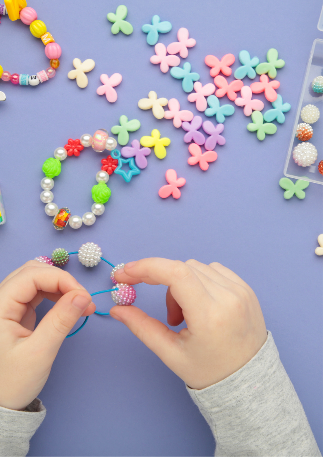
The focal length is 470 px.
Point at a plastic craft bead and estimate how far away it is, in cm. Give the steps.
Pixel: (156, 143)
Opposite edges: (145, 136), (166, 152)
Span in pixels = sqrt((166 - 145)**2 + (152 - 136)**2) = 26 px
Real span ~ 1.9 cm
Depth = focal length * real span / span in pixels = 470 * 1.9 / 26 = 34.3 cm
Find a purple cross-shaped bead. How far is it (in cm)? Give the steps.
Pixel: (136, 153)
Opposite edges: (126, 145), (147, 162)
Span in pixels = sqrt((147 - 126)**2 + (162 - 145)**2) = 27 px
Real span ~ 1.8 cm
Depth = focal length * real span / span in pixels = 470 * 1.8 / 27 = 31.3 cm
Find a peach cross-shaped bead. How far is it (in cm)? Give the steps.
Pixel: (248, 101)
Opposite edges: (241, 89), (256, 110)
Span in pixels = sqrt((256 - 241)**2 + (110 - 89)**2) = 26 px
Real span ~ 1.8 cm
Depth = focal length * real span / span in pixels = 470 * 1.8 / 26 = 32.5 cm
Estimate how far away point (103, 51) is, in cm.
32.7
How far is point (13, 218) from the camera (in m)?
0.323
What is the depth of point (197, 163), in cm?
33.2
